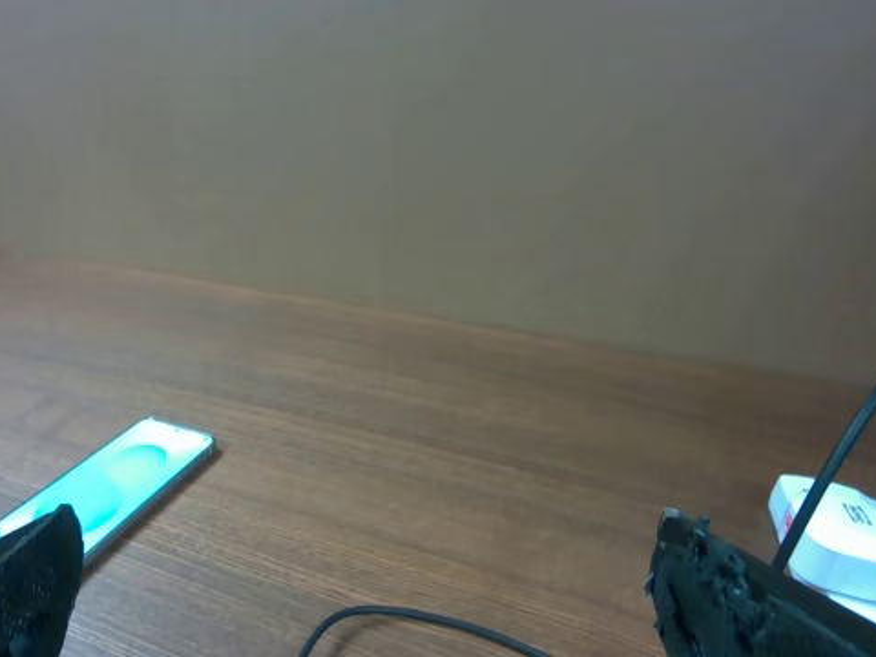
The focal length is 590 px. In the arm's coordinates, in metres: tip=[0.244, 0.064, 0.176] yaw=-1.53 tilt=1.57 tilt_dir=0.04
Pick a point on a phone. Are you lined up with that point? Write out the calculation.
Phone: pixel (112, 486)
Spot straight below the gripper: below the picture
Gap right in the picture ≈ -0.156 m
Gap up in the picture ≈ 0.222 m
Picture right, in the arm's axes = (cos(yaw), sin(yaw)) = (cos(-1.53), sin(-1.53)) = (0.041, -0.999)
Picture up, in the arm's axes = (-sin(yaw), cos(yaw)) = (0.999, 0.041)
Move = gap right × picture right + gap up × picture up = -0.156 × (0.041, -0.999) + 0.222 × (0.999, 0.041) = (0.215, 0.165) m
Goal = tip + move = (0.244, 0.064) + (0.215, 0.165) = (0.459, 0.229) m
Distance to move = √(0.215² + 0.165²) = 0.271 m
Lined up (within 0.02 m)? 0.271 ≥ 0.02, so no
